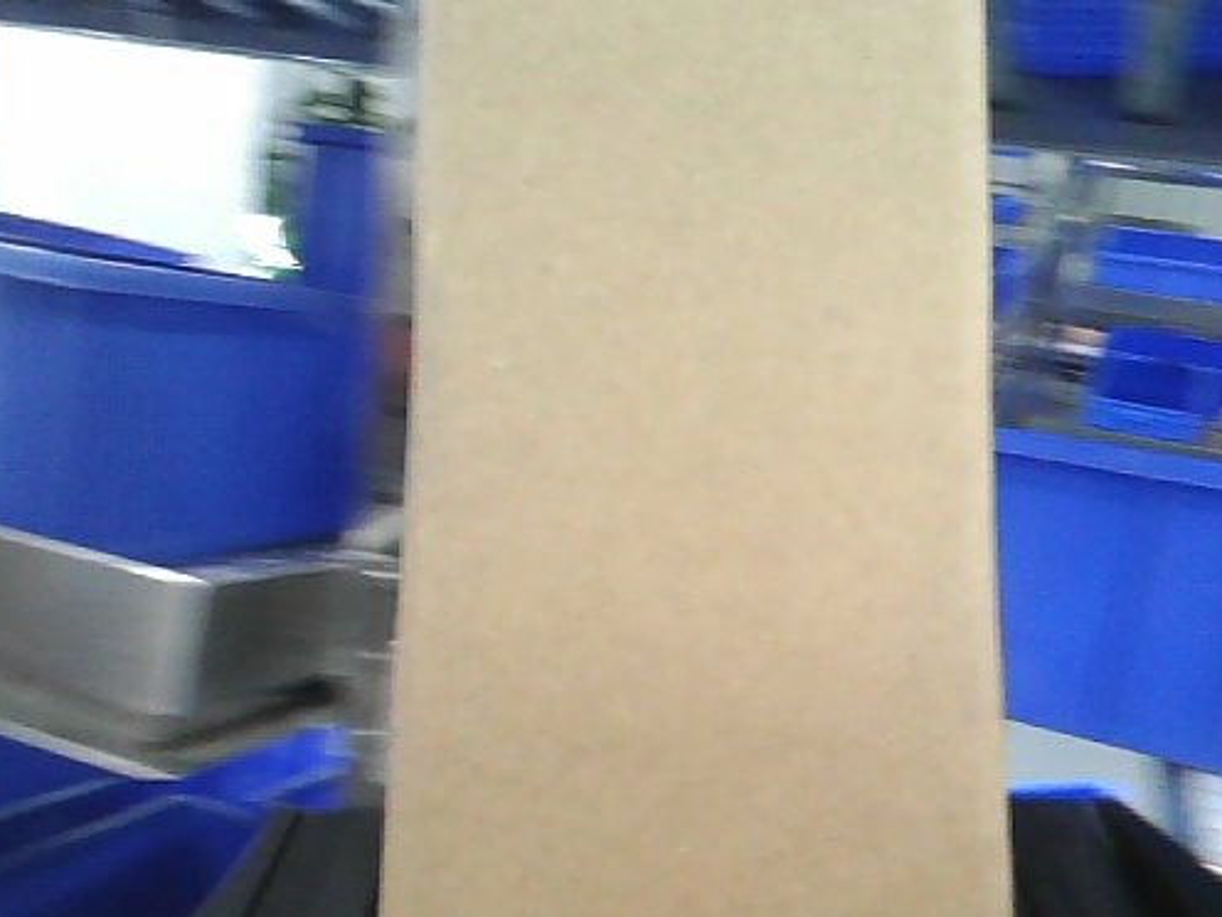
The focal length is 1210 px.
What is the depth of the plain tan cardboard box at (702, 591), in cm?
8.6
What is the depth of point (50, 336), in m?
0.62
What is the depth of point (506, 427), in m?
0.09
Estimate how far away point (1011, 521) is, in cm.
67.3
